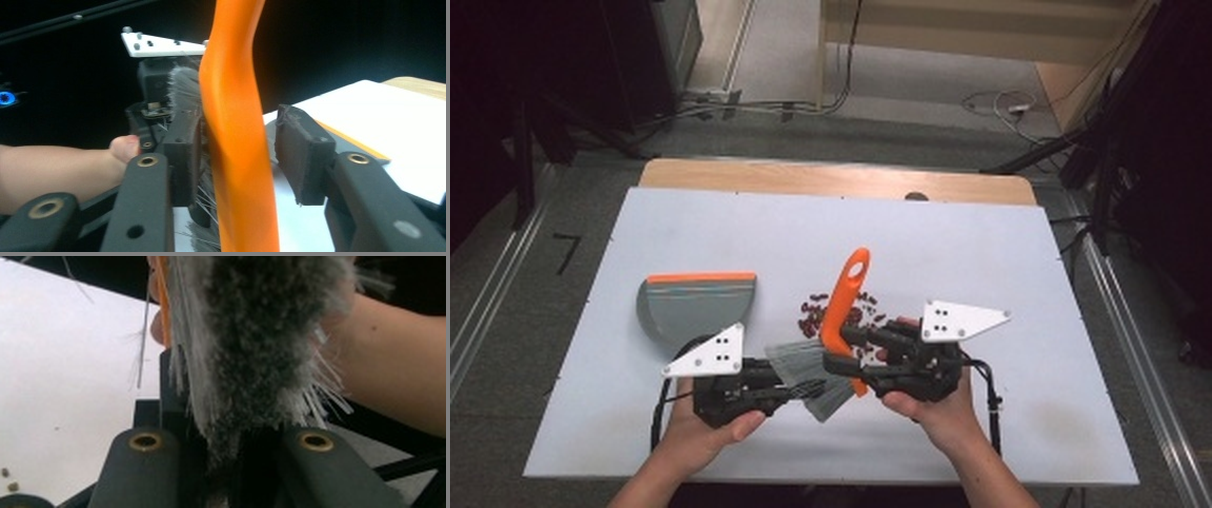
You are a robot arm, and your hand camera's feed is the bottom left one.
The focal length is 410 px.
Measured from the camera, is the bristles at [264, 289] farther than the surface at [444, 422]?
no
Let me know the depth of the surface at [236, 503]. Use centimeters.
9.0 cm
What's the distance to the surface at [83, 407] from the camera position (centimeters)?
31.2 cm
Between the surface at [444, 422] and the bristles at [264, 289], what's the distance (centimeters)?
29.4 cm
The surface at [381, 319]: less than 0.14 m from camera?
no
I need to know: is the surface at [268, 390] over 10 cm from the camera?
no
